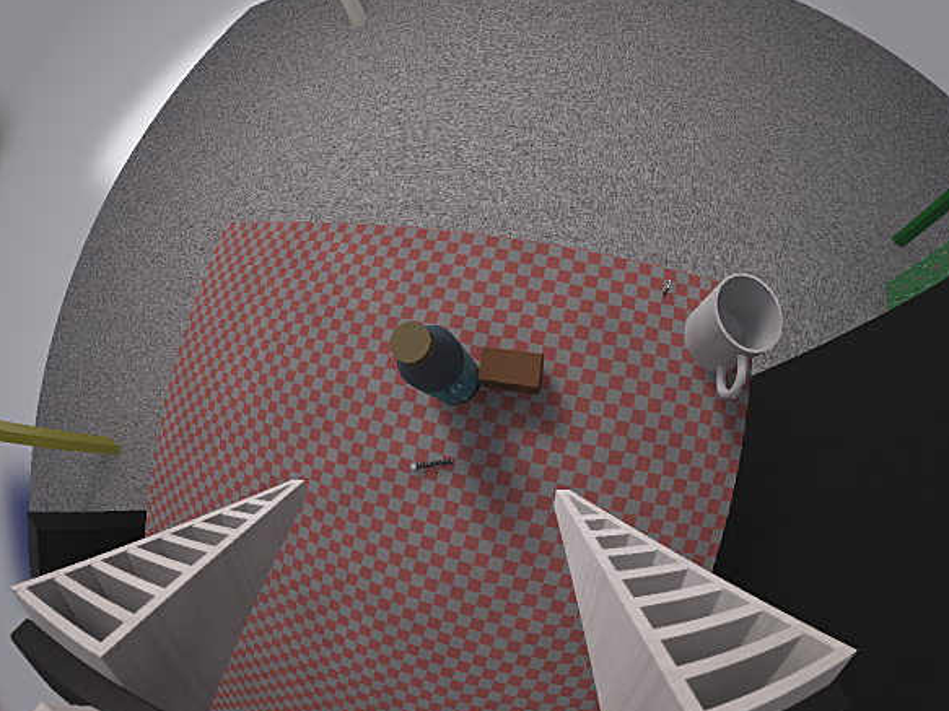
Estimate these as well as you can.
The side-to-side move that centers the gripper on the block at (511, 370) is 49 millimeters to the right.
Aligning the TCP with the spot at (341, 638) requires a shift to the left.
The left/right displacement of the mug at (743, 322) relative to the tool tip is 303 millimeters to the right.
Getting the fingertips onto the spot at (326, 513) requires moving 151 millimeters to the left, 196 millimeters down and 268 millimeters forward.
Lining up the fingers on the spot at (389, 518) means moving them 73 millimeters to the left and 187 millimeters down.
